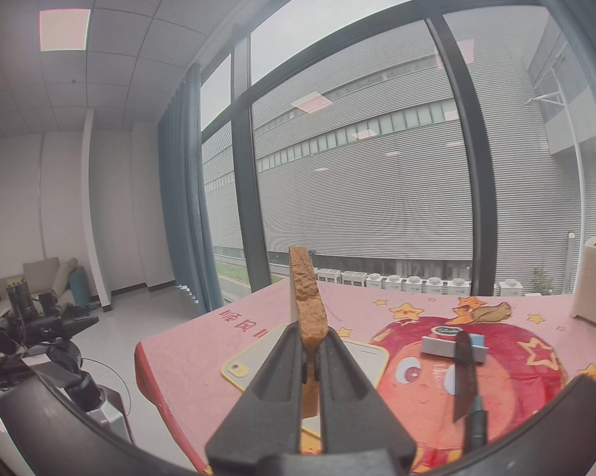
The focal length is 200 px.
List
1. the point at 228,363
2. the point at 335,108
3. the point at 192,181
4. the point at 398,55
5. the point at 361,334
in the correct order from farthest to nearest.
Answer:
the point at 192,181
the point at 335,108
the point at 398,55
the point at 361,334
the point at 228,363

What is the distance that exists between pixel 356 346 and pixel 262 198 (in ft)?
4.543

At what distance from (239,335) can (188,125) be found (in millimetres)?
2148

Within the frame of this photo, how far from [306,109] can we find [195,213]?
1408mm

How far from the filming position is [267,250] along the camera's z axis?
1641 millimetres

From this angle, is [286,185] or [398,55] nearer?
[398,55]

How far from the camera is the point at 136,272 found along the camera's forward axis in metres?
2.763

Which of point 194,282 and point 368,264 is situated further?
point 194,282

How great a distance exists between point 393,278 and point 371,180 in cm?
52.5

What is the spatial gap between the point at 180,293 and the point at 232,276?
1.307 metres

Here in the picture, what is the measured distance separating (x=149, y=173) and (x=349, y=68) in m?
3.283

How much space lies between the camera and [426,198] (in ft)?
2.567

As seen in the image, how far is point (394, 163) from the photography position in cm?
84.7

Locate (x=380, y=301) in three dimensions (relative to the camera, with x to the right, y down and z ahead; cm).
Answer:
(22.4, 17.8, 50.2)

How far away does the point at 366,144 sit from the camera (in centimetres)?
91.6

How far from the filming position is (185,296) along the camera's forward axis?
2577 millimetres

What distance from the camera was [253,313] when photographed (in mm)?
541

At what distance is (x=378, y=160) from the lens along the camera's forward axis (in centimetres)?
89.4

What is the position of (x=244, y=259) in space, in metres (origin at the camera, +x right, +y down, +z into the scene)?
(-0.502, 0.200, 1.809)

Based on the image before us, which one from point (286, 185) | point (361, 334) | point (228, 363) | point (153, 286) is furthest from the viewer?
point (153, 286)

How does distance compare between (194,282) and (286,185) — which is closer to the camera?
(286,185)

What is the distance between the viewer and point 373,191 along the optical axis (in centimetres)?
94.9

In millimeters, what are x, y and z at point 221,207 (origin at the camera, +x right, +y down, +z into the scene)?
(-783, -305, 1937)
